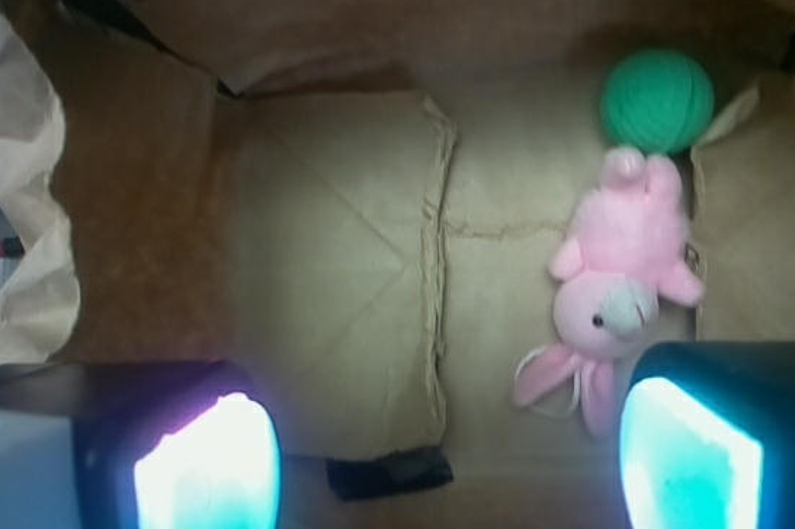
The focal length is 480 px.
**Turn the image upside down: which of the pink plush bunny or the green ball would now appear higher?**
the pink plush bunny

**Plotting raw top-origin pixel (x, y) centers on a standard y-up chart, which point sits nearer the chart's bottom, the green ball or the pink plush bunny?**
the green ball

